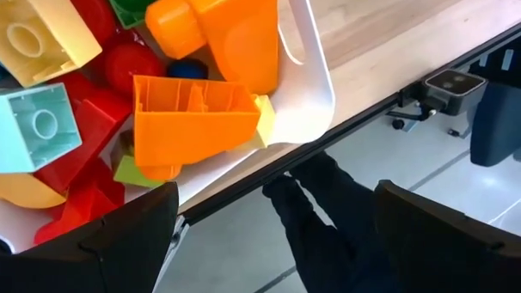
Q1. Is the teal block near (23, 123) sitting left or right of the orange block near (197, 114) in the photo?
(1) left
(2) right
A1. 1

Q2. Tell me if the gripper is on the right or left side of the green block near (130, 9) as shown in the photo.
(1) left
(2) right
A2. 2

Q3. Which direction, right or left, gets the red block near (103, 112) over to the teal block near (23, 123)?
(1) right
(2) left
A3. 2

Q4. Which vertical direction in the image should the gripper move in to avoid contact with the red block near (103, 112)?
(1) up
(2) down
A4. 2

